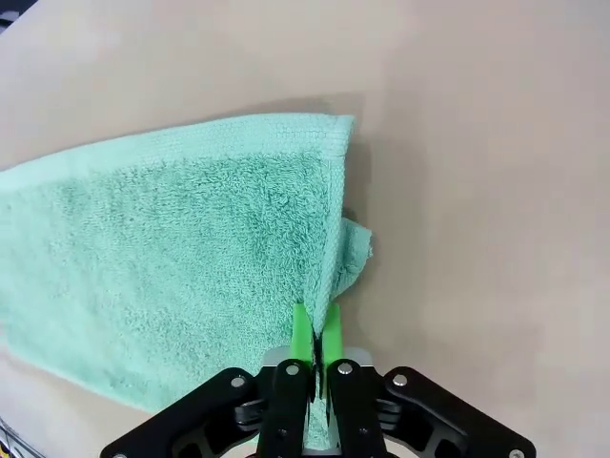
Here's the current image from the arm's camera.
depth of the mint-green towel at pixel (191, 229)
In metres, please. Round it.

0.16

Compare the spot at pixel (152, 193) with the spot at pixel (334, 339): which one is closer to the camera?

spot at pixel (334, 339)

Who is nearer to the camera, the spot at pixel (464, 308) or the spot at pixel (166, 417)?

spot at pixel (166, 417)

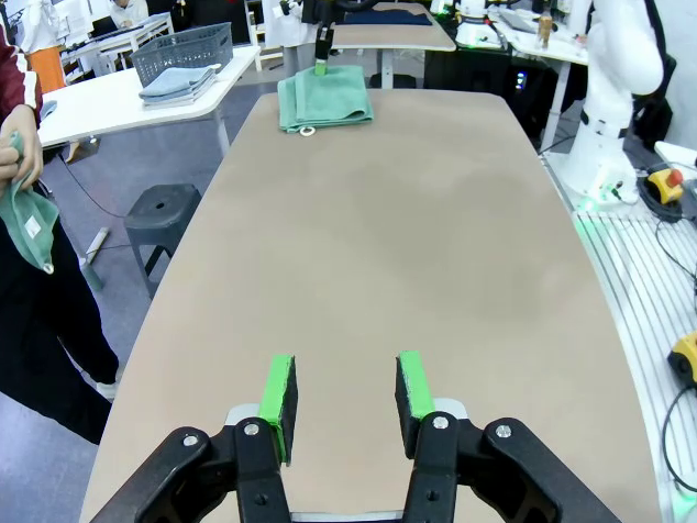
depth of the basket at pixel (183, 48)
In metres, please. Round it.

1.03

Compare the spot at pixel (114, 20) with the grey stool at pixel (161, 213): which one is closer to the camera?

grey stool at pixel (161, 213)

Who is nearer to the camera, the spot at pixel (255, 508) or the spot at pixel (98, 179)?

spot at pixel (255, 508)

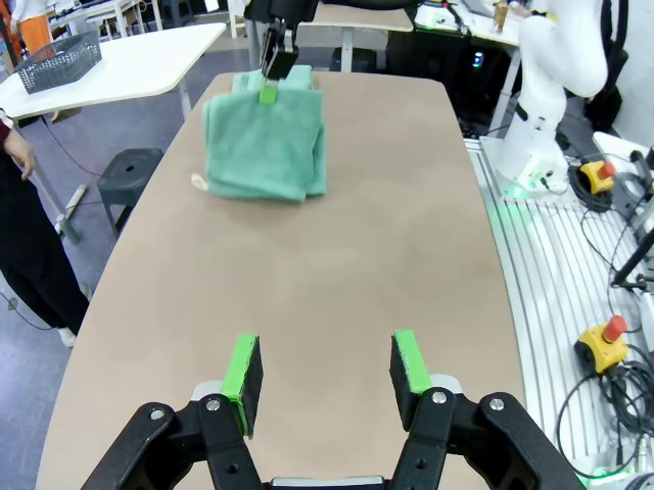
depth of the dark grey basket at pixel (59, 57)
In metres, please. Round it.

0.90

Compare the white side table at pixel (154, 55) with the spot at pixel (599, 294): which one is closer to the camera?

spot at pixel (599, 294)

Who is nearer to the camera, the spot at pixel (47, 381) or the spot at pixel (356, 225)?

spot at pixel (356, 225)

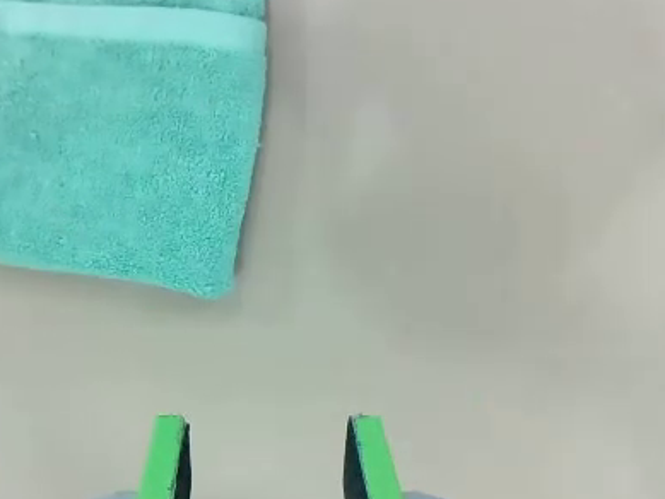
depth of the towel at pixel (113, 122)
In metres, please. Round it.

0.33

